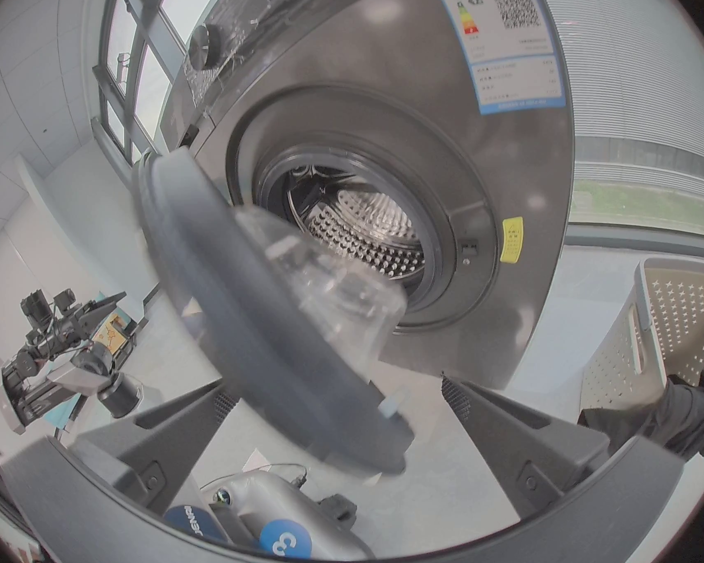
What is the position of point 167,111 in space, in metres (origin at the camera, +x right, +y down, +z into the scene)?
(-0.324, -0.302, 0.227)

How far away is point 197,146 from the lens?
0.268 m

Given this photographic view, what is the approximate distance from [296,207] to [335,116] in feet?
0.998

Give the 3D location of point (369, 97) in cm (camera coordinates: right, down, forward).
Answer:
(1.7, -15.0, 14.0)

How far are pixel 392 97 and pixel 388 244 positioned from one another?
0.440 meters

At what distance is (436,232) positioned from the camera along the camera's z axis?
0.221m

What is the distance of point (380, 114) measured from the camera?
0.489ft

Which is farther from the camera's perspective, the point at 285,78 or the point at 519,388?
the point at 519,388

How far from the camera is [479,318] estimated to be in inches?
11.16

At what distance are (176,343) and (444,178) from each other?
1.922m

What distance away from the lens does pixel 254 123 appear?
201 millimetres

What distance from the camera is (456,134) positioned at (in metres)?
0.135

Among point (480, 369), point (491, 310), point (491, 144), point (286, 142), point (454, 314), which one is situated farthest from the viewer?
point (480, 369)

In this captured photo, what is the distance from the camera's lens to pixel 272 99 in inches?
6.58

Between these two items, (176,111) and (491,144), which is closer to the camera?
(491,144)

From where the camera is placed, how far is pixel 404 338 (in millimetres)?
445

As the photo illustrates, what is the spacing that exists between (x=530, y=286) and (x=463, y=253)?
8.8cm

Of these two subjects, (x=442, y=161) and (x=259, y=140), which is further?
(x=259, y=140)

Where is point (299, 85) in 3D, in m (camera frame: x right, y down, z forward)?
(-0.045, -0.180, 0.147)

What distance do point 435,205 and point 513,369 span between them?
36.2cm

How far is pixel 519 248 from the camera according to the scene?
178mm

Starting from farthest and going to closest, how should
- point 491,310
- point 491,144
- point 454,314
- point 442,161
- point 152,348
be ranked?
point 152,348, point 454,314, point 491,310, point 442,161, point 491,144

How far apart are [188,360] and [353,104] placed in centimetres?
155.5
